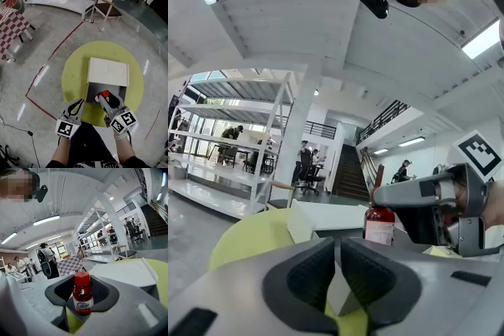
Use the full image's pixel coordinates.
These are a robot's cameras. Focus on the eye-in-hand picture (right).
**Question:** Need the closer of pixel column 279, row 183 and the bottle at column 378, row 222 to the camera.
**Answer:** The bottle at column 378, row 222

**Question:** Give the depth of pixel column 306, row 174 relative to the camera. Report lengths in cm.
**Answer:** 299.2 cm

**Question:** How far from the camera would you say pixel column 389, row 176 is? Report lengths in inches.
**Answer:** 198.8 in

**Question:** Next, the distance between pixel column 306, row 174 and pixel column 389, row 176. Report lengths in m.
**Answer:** 3.621 m

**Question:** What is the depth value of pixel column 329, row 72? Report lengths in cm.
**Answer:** 193.3 cm

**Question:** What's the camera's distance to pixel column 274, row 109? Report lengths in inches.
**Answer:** 50.6 in

